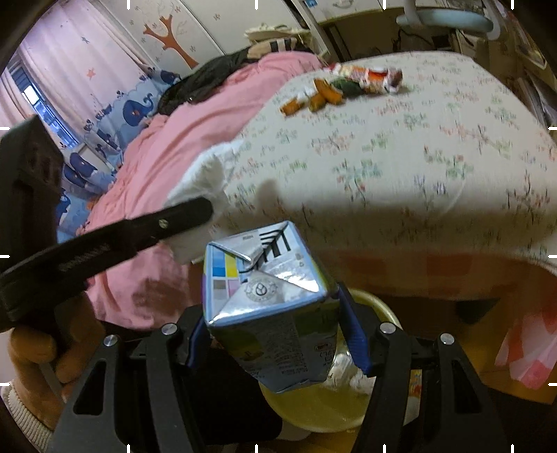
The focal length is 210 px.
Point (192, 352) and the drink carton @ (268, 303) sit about 3.4 centimetres from each other.
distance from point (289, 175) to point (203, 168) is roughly 9.7 centimetres
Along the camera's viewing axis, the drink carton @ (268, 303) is 7.3 centimetres out.
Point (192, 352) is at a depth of 6.4 centimetres.
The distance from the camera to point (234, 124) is 40.4 centimetres.
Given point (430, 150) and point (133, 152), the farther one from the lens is point (133, 152).
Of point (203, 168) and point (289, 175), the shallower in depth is point (203, 168).
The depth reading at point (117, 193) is 75.6 centimetres.
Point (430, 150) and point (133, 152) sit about 141.0 centimetres from each other.
